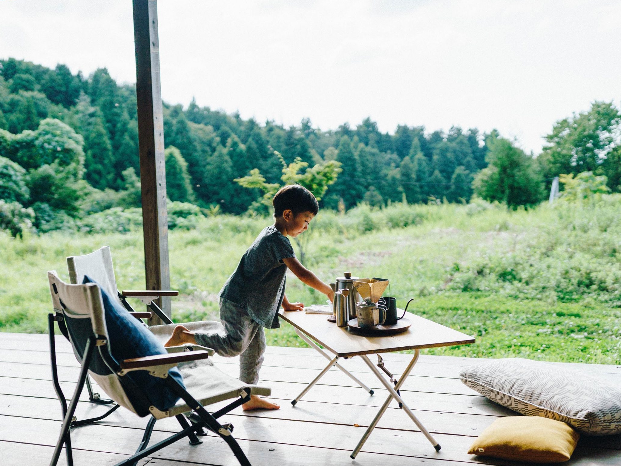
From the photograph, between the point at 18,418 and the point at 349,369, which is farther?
the point at 349,369

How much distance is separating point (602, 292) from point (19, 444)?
5227 mm

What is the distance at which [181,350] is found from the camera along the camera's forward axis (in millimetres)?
2038

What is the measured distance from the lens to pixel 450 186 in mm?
6300

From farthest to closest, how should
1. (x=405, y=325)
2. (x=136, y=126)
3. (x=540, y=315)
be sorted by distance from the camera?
(x=136, y=126), (x=540, y=315), (x=405, y=325)

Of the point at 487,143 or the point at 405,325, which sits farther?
the point at 487,143

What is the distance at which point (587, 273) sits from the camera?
5.21 metres

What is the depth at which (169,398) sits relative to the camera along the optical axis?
1.73 metres

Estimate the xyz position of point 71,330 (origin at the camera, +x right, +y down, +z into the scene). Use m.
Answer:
(-0.92, 0.38, 1.85)

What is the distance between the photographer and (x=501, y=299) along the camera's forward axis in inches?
209

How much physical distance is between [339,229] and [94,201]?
382 centimetres

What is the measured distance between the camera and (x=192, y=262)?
21.8 ft

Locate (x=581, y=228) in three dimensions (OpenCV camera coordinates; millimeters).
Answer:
(3006, -53, 5470)

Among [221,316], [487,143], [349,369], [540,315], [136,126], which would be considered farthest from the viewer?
[136,126]

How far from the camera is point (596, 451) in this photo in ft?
7.30

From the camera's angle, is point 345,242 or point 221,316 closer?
point 221,316

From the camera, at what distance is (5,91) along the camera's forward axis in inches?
294

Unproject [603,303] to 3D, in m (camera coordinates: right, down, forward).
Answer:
(2.98, 0.72, 5.02)

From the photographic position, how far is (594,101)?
5.47 meters

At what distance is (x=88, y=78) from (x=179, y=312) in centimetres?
434

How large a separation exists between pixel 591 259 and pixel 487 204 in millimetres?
1285

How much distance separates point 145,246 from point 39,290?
423cm

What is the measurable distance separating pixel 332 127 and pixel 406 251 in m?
2.00
